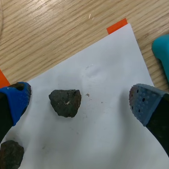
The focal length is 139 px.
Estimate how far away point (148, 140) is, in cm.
14.5
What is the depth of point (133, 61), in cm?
12.5
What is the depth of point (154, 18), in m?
0.121
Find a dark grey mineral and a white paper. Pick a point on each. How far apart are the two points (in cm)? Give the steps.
Dark grey mineral: at (65, 102), depth ≈ 10.8 cm
White paper: at (111, 67), depth ≈ 12.4 cm
Difference across the image ≈ 5.1 cm
Depth difference = 12.4 - 10.8 = 1.6 cm
Distance = √(difference across the image² + depth difference²) = √(5.1² + 1.6²) = 5.3 cm
